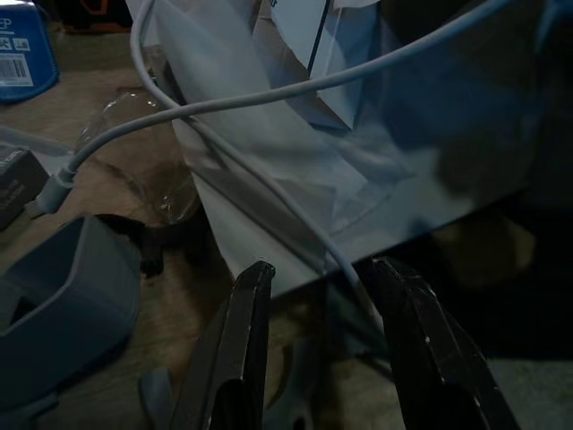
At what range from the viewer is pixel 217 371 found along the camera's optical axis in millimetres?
66

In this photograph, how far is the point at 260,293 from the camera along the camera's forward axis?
87 millimetres

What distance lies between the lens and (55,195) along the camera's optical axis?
16.7cm

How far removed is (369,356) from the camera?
14.6 cm

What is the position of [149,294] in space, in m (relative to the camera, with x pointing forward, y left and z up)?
(0.168, 0.065, -0.037)

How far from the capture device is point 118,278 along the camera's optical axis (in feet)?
0.489

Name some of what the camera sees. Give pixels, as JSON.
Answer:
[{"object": "white cable", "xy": [290, 202]}]

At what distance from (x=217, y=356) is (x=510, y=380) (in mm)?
124

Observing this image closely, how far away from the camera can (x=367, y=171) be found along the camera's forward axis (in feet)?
0.478

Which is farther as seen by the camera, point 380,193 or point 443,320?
point 380,193

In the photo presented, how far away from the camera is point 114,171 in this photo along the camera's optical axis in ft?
0.704

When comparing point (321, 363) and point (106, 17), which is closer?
point (321, 363)

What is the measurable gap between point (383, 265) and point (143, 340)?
0.111 m

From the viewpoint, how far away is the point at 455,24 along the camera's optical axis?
0.329ft

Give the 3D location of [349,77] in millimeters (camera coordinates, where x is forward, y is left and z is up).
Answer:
(113, -18, 42)

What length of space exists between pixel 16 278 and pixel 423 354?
155 mm

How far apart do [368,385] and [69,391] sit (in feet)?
0.376

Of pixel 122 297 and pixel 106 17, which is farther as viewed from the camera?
pixel 106 17
